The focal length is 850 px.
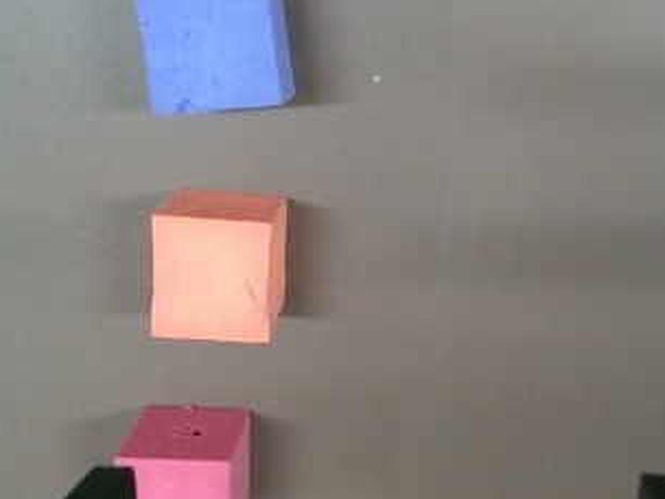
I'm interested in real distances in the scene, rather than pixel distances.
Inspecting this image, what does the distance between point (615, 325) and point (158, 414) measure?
0.882 ft

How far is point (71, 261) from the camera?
19.51 inches

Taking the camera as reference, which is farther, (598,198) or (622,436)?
(622,436)

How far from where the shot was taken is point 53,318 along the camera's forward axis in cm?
50.5

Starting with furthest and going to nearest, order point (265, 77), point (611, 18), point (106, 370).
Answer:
point (106, 370) → point (611, 18) → point (265, 77)

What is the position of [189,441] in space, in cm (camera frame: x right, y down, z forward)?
(-7.5, 10.3, 47.7)

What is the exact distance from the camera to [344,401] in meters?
0.51

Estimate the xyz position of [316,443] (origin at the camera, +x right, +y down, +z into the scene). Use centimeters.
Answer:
(-0.8, 11.4, 51.5)

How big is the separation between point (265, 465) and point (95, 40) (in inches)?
10.26

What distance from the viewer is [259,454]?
0.52 meters

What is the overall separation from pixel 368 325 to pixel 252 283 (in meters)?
0.09

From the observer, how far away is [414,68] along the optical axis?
0.45 m

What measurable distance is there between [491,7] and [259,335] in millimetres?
210

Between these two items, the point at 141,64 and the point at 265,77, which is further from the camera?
the point at 141,64

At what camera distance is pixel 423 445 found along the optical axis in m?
0.51

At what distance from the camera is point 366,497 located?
523 millimetres

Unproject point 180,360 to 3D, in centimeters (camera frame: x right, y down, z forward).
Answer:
(-8.6, 6.3, 50.7)

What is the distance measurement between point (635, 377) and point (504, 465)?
0.10m

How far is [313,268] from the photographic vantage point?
48.7cm

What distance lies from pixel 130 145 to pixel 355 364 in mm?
176

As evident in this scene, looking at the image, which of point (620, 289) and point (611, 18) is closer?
point (611, 18)

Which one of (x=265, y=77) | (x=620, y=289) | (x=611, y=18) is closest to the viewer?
(x=265, y=77)

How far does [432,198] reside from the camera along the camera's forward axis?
47.1 centimetres
